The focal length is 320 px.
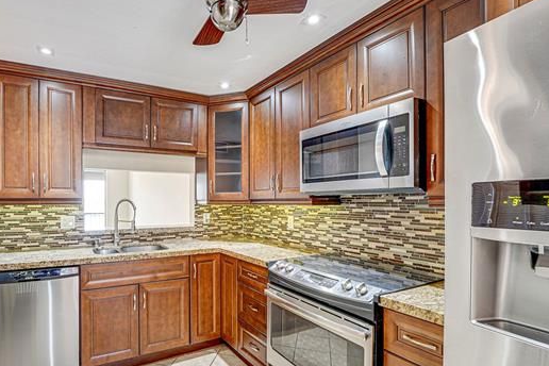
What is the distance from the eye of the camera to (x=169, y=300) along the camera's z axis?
8.36 ft

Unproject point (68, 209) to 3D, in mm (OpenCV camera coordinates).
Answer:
(-1844, 231, 2585)

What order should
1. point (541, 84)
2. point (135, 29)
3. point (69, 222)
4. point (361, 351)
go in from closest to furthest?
1. point (541, 84)
2. point (361, 351)
3. point (135, 29)
4. point (69, 222)

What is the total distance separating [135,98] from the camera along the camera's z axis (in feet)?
9.25

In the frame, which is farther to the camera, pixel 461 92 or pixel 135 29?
pixel 135 29

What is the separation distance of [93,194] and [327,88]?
2117 millimetres

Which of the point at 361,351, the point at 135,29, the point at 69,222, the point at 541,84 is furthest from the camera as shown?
the point at 69,222

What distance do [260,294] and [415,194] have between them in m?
1.23

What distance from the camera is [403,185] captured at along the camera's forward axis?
5.80 feet

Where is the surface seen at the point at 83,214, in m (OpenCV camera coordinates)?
(-1.72, 0.28, 2.62)

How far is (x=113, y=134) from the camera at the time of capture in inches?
105

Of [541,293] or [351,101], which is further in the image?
[351,101]

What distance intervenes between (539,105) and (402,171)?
2.50ft

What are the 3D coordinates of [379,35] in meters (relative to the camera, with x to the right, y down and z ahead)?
(0.56, -0.82, 2.04)

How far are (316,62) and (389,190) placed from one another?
1.11 metres

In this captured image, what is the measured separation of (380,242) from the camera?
2300mm

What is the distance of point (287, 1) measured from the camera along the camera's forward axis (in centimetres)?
152

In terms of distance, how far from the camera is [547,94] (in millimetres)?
1029

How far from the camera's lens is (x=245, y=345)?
2518mm

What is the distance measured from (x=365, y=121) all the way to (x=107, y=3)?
1559 mm

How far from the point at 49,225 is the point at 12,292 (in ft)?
2.47

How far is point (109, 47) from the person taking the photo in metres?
2.15

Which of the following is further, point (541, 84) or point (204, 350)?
point (204, 350)
